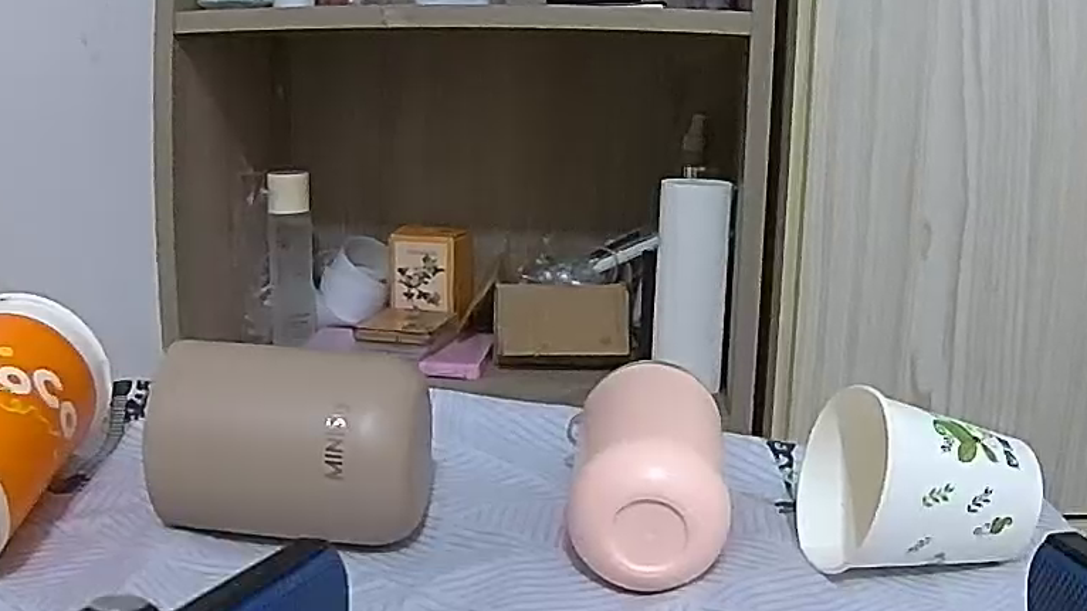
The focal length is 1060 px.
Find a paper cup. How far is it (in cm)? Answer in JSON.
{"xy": [896, 488], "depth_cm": 36.7}
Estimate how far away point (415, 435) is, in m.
0.386
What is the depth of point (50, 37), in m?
1.096
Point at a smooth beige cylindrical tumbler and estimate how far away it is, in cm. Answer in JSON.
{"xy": [281, 443], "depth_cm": 36.5}
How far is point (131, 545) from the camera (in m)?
0.367
